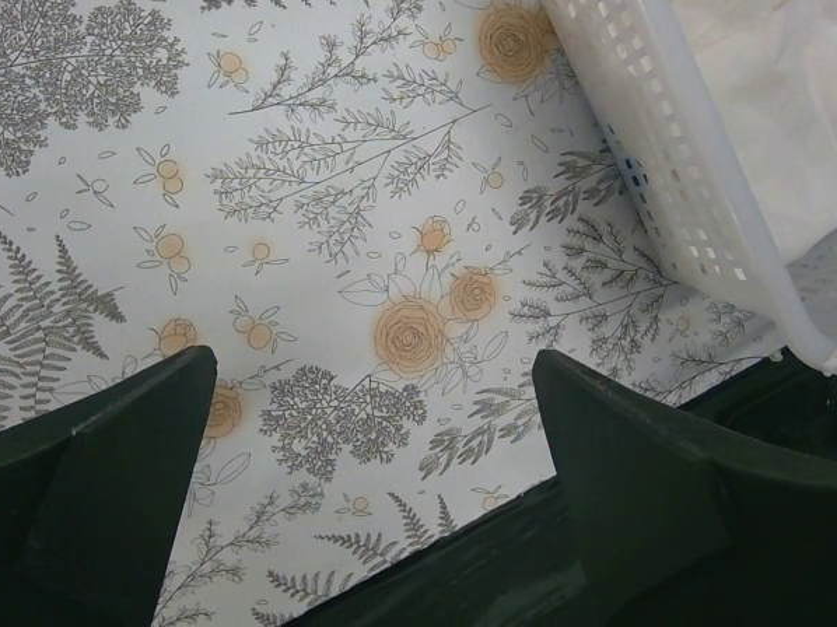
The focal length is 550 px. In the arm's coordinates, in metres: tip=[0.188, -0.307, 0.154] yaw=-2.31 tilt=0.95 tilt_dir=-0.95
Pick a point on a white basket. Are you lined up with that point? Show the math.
White basket: at (617, 25)
Spot straight below the gripper: (303, 341)
Error right in the image ≈ 0.126 m
Error up in the image ≈ 0.141 m
Image right, in the arm's axes = (cos(yaw), sin(yaw)) = (cos(-2.31), sin(-2.31)) = (-0.674, -0.739)
Image up, in the arm's axes = (-sin(yaw), cos(yaw)) = (0.739, -0.674)
Move = error right × image right + error up × image up = 0.126 × (-0.674, -0.739) + 0.141 × (0.739, -0.674) = (0.019, -0.188) m
New position = tip + move = (0.188, -0.307) + (0.019, -0.188) = (0.207, -0.495) m
Distance to move = √(0.019² + (-0.188)²) = 0.189 m
Lined up (within 0.02 m)? 0.189 ≥ 0.02, so no
